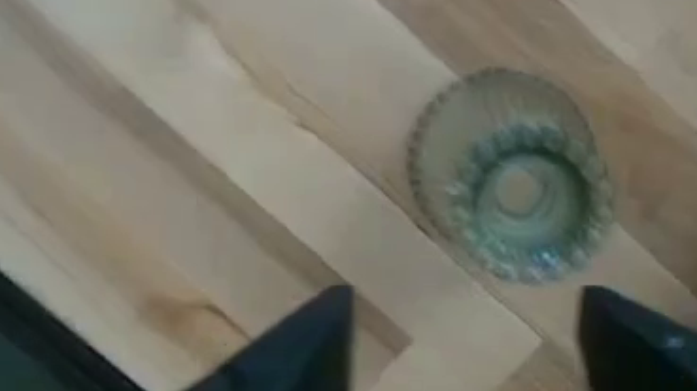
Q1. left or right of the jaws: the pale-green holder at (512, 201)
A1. That's right.

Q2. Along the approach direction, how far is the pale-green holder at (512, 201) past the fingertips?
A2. Roughly 12.8 cm.

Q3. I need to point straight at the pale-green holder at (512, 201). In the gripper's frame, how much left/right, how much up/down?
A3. It's 2.5 cm to the right and 2.8 cm down.

